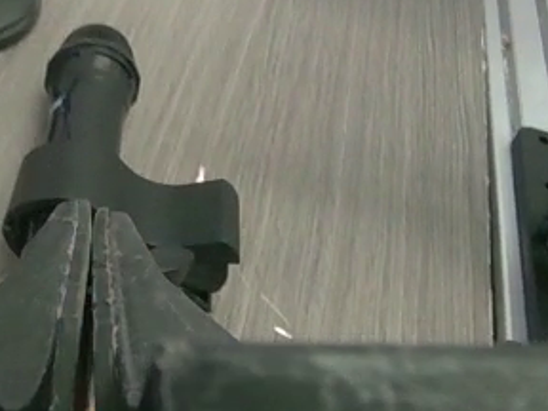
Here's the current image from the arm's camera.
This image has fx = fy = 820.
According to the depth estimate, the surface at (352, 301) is 16.2 inches from the camera.
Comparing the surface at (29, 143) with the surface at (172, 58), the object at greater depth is the surface at (172, 58).
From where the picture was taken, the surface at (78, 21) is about 19.4 inches away.
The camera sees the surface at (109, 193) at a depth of 12.8 inches.
